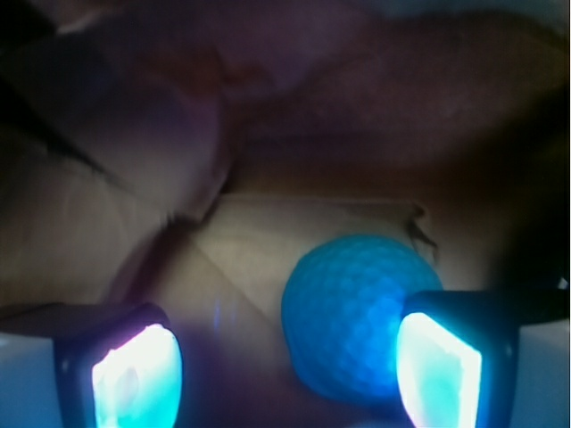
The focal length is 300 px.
Compute the depth of point <510, 174> in camera coordinates. In cm, please. Number only. 9.3
Compute the depth of point <329, 190> in camera coordinates. In cm, please. Number only. 9.9
Compute the depth of point <542, 281> in camera coordinates. In cm, please. Number only. 8.5
Compute the depth of point <202, 254> in camera coordinates. In cm, please. Number only. 9.9
Compute the depth of point <232, 154> in camera coordinates. In cm, please. Number only. 9.8
Compute the depth of point <143, 222> in camera coordinates. In cm, please. Number only. 10.0
Guess how far point <363, 140> is from the lens. In cm, please. Number only. 9.5
